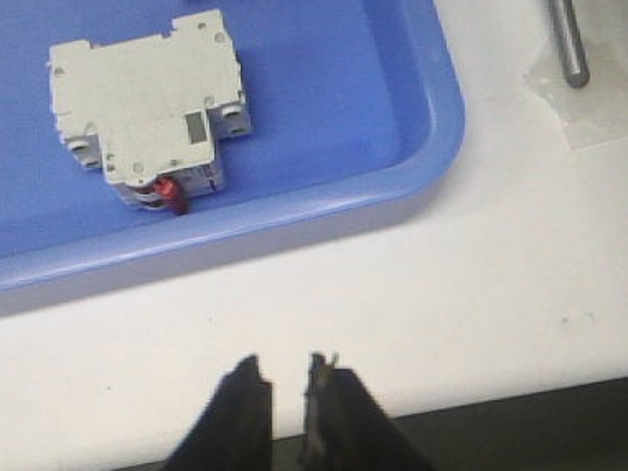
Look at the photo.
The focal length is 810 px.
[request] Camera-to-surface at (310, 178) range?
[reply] 349 mm
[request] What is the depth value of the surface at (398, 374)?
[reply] 327 mm
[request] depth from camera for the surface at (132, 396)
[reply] 329 mm
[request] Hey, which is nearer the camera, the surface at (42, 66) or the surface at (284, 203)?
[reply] the surface at (284, 203)
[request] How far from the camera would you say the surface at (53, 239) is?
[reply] 345 mm
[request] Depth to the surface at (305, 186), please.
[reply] 347 mm
